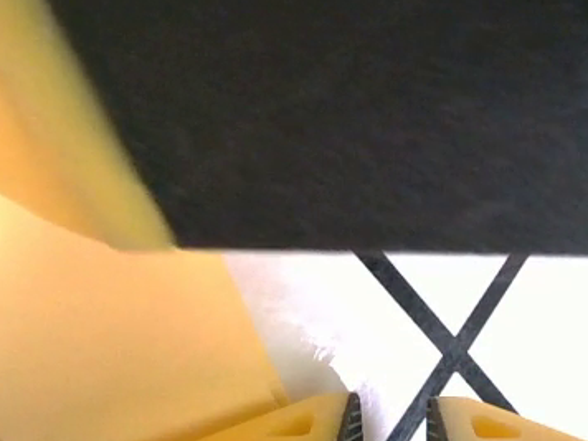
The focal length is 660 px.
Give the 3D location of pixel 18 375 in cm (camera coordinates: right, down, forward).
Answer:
(-3.2, 1.8, 8.2)

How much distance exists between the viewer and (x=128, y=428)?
0.087 meters

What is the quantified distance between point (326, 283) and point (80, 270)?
0.035 meters

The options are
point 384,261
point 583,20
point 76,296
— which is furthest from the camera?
point 384,261

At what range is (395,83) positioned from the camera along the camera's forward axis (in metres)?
0.037

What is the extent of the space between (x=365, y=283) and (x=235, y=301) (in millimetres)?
22

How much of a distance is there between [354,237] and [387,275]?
0.212 ft

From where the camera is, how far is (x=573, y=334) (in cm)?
12.6

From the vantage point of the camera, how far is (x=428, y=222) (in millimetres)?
41

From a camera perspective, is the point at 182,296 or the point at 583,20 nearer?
the point at 583,20

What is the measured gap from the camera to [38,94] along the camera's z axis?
0.045 m

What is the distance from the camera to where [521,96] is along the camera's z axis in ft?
0.115

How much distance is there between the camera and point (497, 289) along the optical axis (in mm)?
117

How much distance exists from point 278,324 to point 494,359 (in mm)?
44

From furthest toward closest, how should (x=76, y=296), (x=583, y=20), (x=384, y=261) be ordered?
(x=384, y=261) > (x=76, y=296) > (x=583, y=20)

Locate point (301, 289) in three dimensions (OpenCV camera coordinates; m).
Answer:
(0.001, 0.010, 0.099)

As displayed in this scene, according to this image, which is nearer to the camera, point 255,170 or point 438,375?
point 255,170

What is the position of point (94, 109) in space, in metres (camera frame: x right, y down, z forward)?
(-0.012, -0.007, 0.043)

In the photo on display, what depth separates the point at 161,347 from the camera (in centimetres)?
8.9

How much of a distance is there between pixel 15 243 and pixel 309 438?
0.041 metres

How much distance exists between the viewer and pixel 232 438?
0.260ft

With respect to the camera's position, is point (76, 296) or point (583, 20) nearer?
point (583, 20)
